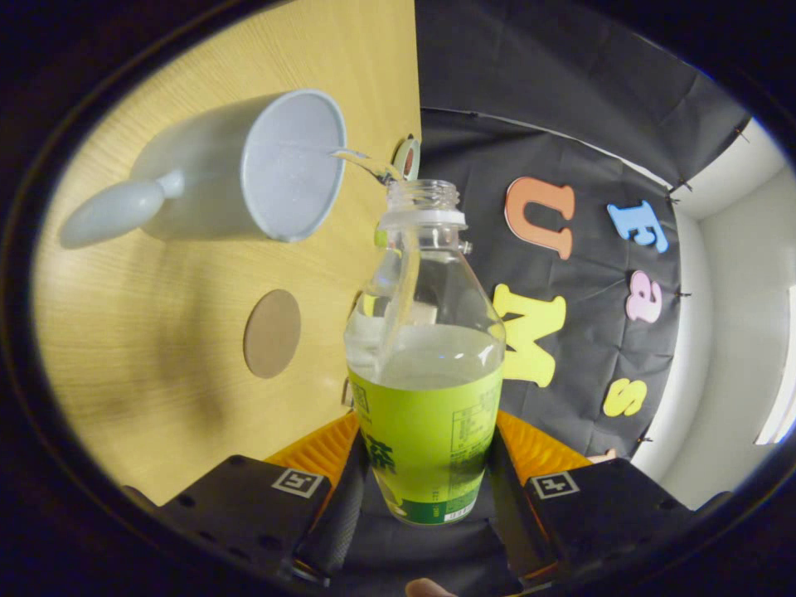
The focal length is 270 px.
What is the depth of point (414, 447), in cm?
8.6
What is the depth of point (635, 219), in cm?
89.6
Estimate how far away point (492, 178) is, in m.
0.830
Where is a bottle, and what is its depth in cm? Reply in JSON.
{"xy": [423, 332], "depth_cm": 8.7}
